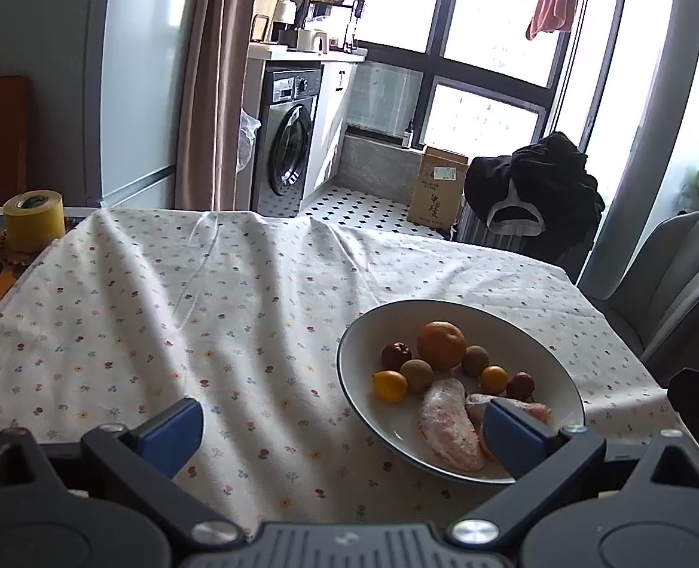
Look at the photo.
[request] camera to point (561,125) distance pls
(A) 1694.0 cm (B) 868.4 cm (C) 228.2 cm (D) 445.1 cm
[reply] C
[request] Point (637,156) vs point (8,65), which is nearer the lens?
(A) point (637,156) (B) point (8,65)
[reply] B
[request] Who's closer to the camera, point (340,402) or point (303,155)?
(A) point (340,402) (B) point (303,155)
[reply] A
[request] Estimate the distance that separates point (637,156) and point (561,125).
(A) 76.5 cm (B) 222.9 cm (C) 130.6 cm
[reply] C
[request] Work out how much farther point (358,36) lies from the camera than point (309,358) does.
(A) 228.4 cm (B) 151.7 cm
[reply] A
